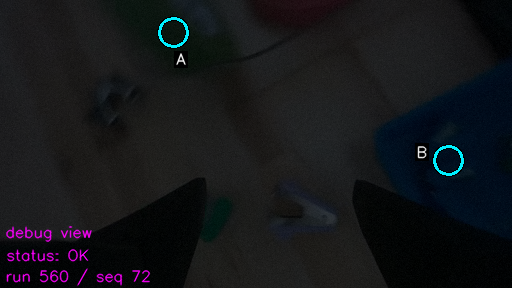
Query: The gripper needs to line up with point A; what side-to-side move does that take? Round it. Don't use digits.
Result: left: six centimetres
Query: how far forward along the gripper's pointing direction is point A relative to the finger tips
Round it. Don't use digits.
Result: six centimetres
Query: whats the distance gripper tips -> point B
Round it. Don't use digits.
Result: sixteen centimetres
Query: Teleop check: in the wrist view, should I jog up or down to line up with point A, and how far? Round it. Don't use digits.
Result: up: six centimetres
